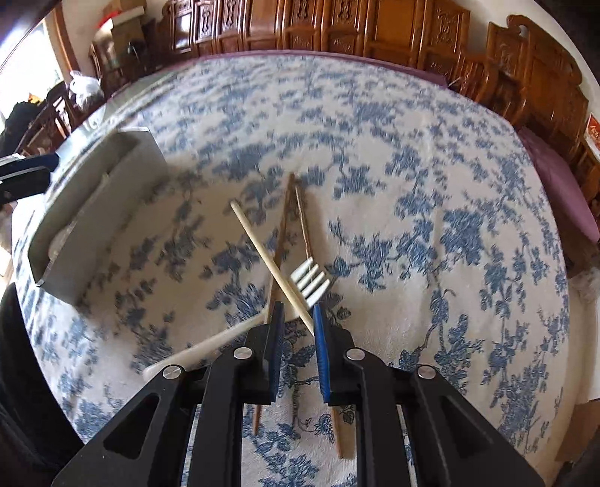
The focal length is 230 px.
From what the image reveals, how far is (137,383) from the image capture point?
0.401 ft

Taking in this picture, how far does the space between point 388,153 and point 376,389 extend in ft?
0.763

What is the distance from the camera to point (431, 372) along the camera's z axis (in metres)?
0.063

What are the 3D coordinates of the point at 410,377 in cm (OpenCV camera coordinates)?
(4.0, 4.4, 6.7)

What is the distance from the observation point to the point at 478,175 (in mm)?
207

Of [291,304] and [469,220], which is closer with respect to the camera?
[291,304]

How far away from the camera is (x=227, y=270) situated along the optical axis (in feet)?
0.540

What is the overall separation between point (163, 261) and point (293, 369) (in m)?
0.134

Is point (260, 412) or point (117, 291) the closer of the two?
point (260, 412)

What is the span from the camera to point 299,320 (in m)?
0.145

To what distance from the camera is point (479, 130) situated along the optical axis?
0.266m

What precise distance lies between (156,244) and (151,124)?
293mm

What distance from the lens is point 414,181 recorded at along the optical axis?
0.201 meters

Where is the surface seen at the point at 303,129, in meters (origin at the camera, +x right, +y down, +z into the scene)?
(0.005, -0.147, 0.247)

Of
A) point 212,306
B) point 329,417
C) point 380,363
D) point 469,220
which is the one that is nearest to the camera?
point 380,363

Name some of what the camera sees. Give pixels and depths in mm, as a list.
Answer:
- pale chopstick (262, 251): 163 mm
- white fork (311, 281): 141 mm

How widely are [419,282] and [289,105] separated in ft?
0.934

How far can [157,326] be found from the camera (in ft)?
0.474
